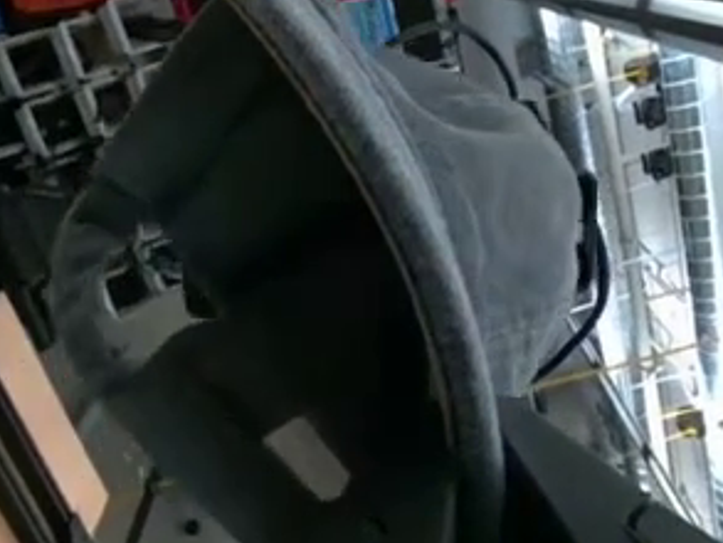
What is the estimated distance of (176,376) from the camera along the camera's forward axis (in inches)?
4.86

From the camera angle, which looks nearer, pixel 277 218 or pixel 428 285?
pixel 428 285

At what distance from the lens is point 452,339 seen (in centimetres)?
8.6

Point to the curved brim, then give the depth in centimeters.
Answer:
[428,312], 8.7 centimeters

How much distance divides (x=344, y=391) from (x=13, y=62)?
8.040ft

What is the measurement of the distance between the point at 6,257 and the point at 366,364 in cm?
66.2

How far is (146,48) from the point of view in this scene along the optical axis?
90.62 inches

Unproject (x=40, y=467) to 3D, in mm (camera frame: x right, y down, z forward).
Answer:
(-339, 208, 844)

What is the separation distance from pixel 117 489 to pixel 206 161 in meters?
3.091

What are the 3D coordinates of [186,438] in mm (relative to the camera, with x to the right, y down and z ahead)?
(-27, 26, 122)

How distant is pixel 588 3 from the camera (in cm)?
388.8

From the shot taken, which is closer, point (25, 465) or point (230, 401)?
point (230, 401)

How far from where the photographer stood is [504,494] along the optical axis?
8.3cm

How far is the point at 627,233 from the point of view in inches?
199.06

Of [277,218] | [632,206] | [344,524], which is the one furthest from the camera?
[632,206]

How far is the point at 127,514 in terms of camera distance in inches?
117.18

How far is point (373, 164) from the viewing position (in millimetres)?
86

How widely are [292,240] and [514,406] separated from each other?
4.0cm
